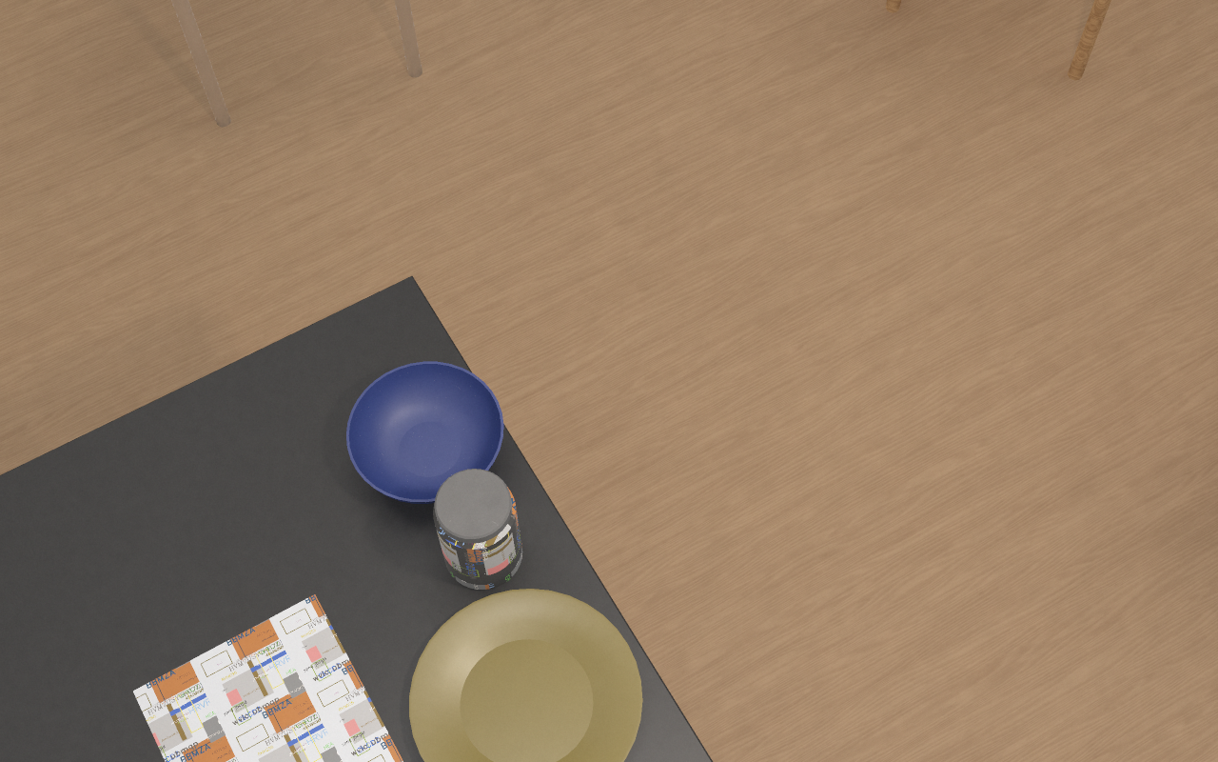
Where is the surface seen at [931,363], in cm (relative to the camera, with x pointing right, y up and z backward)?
(56.3, 3.1, -278.8)

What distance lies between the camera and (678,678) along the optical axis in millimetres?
2522

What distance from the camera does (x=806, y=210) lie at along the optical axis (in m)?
2.946

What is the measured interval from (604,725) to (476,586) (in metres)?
0.203

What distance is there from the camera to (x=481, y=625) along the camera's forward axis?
1.680 m

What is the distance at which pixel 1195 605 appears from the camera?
2569mm

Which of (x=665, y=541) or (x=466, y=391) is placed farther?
(x=665, y=541)

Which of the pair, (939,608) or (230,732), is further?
(939,608)

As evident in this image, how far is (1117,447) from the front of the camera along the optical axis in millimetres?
2706

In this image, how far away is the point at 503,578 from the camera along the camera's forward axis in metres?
1.698

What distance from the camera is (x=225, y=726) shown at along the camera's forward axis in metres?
1.644

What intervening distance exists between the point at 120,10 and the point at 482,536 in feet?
6.660

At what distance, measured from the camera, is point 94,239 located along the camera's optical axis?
2936mm

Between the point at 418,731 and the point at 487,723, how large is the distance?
72mm

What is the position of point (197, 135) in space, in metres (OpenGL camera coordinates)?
(-0.787, 0.468, -3.047)

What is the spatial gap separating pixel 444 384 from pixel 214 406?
0.877ft

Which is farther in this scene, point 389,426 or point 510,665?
point 389,426

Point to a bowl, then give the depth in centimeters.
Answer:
(422, 430), 180.1 centimeters
